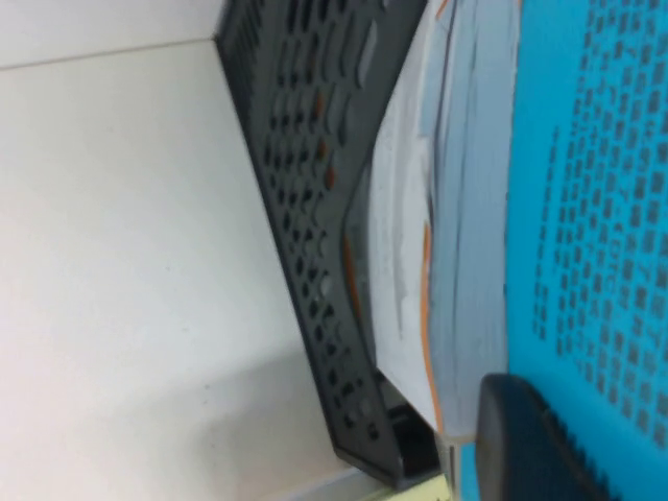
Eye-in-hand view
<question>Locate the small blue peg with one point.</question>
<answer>Not in this picture</answer>
